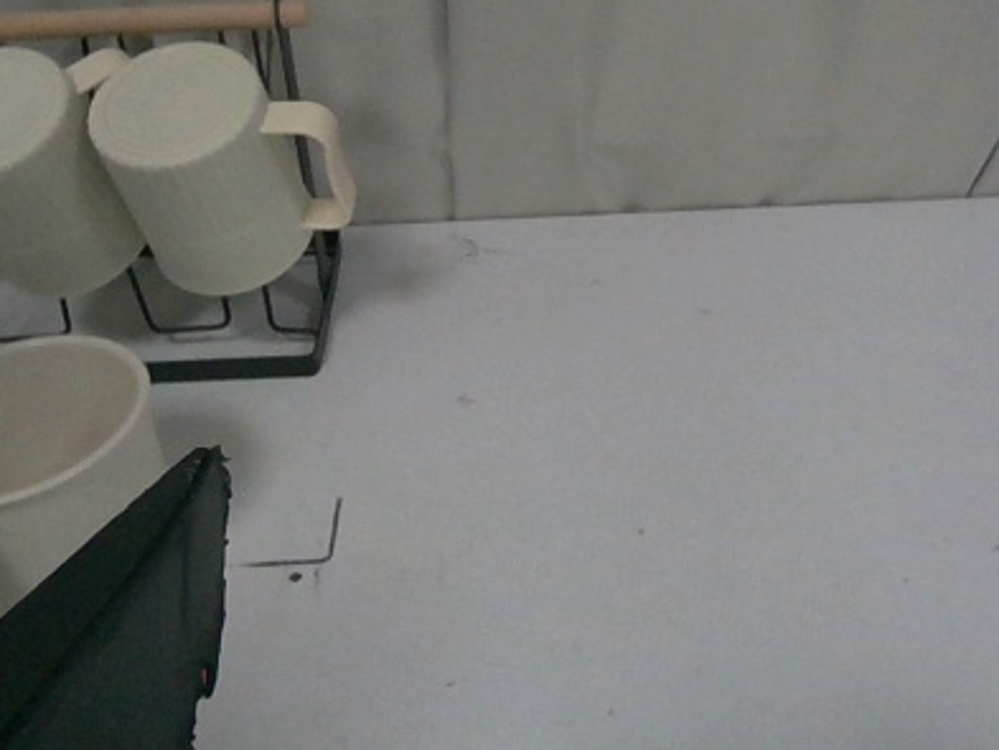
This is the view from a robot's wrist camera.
Please work out how wide the cup seen at (186, 125) is. (in mm) -> I'd estimate 96mm.
Can you tell how far the cup seen at (186, 125) is from the camera (mm)? -> Somewhere near 430mm.
